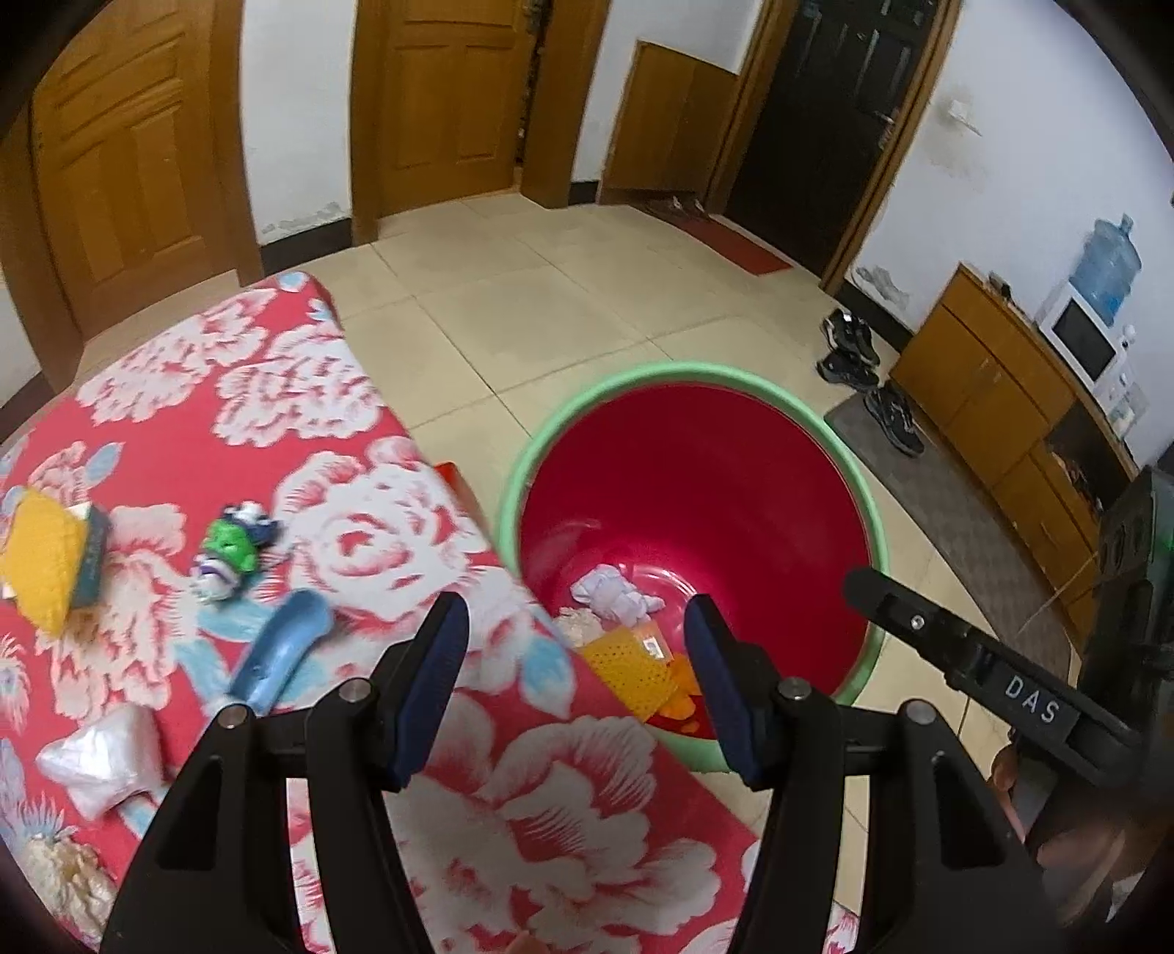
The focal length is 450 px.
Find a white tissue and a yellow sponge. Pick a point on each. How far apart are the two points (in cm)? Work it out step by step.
White tissue: pixel (605, 591), depth ≈ 43.5 cm
Yellow sponge: pixel (642, 684), depth ≈ 35.1 cm
Offset across the image ≈ 6.9 cm
Depth offset = 43.5 − 35.1 = 8.4 cm
Straight-line distance = √(offset across the image² + depth offset²) = √(6.9² + 8.4²) = 10.9 cm
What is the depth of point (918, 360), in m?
1.217
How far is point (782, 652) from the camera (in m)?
0.329
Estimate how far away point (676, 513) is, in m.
0.423
